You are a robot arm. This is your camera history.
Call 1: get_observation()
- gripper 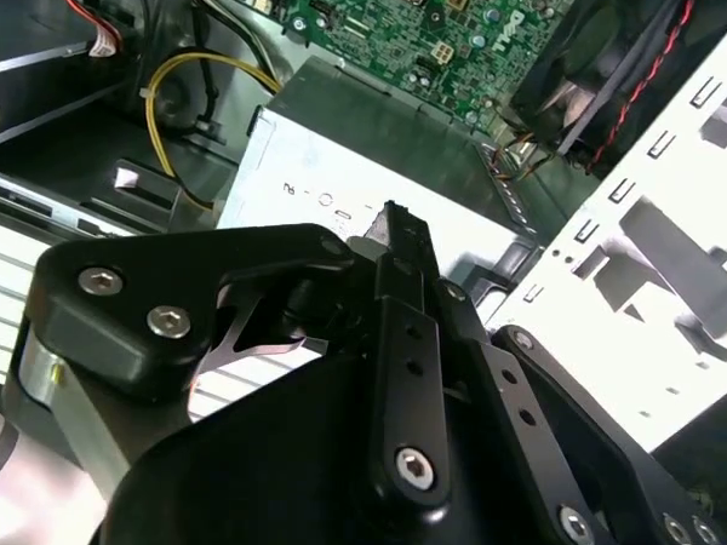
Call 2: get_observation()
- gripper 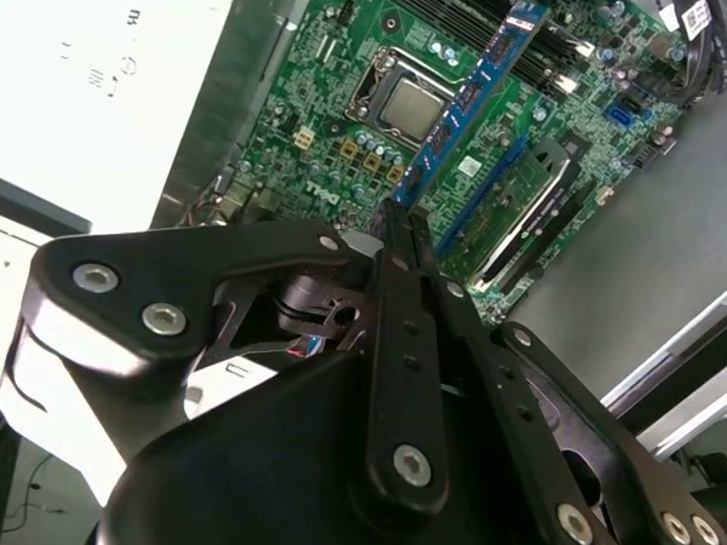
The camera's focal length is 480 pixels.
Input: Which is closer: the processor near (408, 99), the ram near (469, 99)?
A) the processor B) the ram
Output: B) the ram
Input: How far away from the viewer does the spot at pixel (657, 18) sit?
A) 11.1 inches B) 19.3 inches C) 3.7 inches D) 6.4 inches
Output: A) 11.1 inches
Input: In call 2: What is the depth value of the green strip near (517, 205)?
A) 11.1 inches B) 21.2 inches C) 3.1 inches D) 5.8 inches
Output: A) 11.1 inches
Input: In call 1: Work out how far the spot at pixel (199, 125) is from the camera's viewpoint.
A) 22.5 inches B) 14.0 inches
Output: B) 14.0 inches
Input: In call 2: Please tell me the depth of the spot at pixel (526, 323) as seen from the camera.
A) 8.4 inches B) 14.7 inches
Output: B) 14.7 inches
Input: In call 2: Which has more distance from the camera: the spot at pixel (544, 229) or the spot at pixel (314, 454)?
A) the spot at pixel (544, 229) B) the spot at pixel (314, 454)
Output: A) the spot at pixel (544, 229)
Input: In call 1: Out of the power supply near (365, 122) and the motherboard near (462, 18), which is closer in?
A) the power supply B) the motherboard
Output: A) the power supply
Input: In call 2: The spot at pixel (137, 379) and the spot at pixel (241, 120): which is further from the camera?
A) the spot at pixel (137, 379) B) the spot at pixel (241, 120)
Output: B) the spot at pixel (241, 120)
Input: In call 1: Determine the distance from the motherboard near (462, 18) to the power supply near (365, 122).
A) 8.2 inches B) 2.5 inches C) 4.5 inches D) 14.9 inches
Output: C) 4.5 inches
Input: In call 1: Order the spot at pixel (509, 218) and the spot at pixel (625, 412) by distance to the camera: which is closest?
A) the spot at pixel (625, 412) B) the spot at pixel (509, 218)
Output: B) the spot at pixel (509, 218)
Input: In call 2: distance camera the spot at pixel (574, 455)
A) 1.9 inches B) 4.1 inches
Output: B) 4.1 inches
